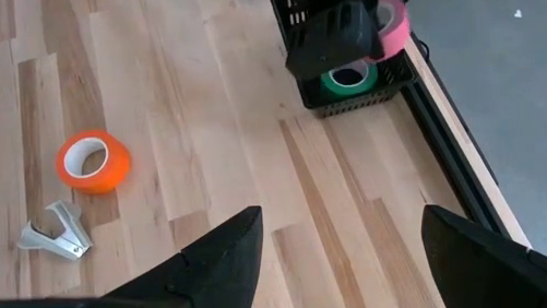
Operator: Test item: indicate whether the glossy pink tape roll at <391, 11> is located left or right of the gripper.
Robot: right
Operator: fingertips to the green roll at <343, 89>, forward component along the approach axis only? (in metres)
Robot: 0.276 metres
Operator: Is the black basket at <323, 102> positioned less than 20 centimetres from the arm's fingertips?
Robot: no
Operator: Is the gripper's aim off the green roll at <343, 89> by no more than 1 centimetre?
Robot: no
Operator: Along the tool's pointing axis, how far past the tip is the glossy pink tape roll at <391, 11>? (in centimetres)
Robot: 24.7 centimetres
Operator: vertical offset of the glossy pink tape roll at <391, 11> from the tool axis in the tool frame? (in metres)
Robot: up by 0.068 metres
